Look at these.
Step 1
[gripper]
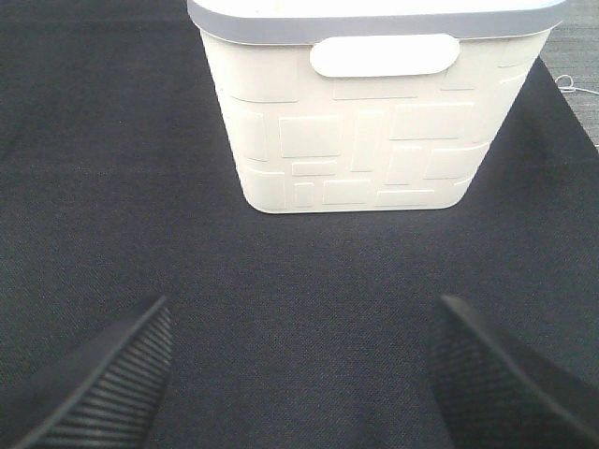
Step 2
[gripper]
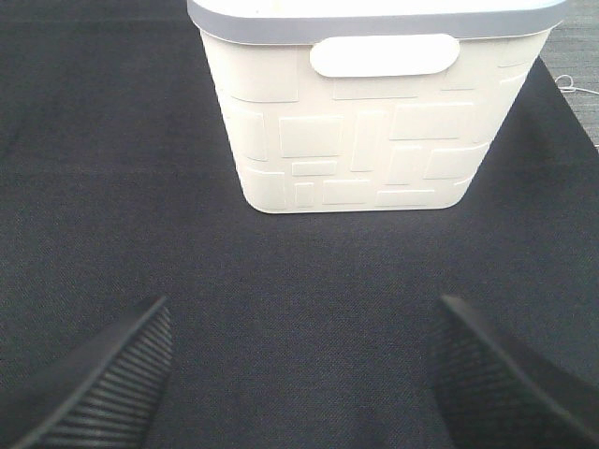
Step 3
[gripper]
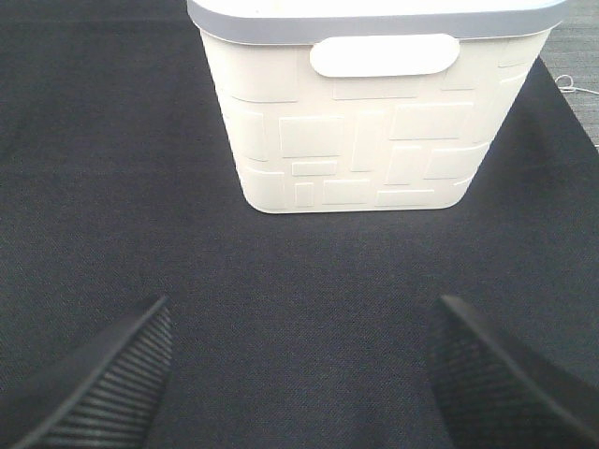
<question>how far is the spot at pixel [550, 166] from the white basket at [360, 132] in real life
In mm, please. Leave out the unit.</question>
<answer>248</answer>
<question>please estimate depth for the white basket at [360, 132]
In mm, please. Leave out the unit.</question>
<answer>353</answer>
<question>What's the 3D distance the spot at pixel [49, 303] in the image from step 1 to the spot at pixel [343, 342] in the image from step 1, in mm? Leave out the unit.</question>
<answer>238</answer>
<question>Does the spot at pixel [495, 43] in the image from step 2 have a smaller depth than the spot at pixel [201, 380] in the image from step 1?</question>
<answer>Yes</answer>
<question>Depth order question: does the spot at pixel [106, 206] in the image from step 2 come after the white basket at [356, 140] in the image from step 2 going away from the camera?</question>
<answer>Yes</answer>
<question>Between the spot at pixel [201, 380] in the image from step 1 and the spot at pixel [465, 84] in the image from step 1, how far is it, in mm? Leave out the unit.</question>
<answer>279</answer>
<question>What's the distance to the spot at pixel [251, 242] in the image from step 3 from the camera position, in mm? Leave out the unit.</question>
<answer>420</answer>
